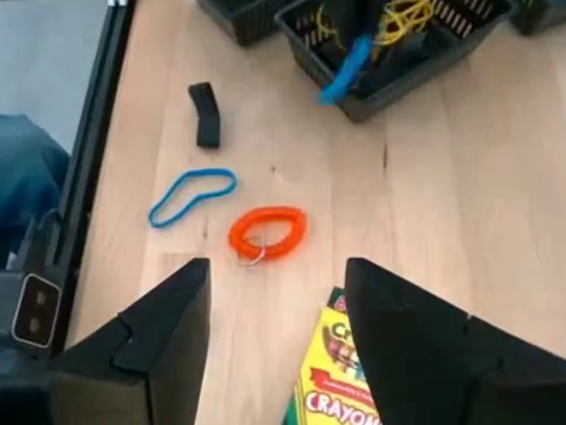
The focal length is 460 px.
The z-distance from the camera to the orange coil at (267,228) is 14 inches.
The black clip at (203,116) sits 15 inches from the camera.
The depth of the yellow crayon box at (335,388) is 12 inches.
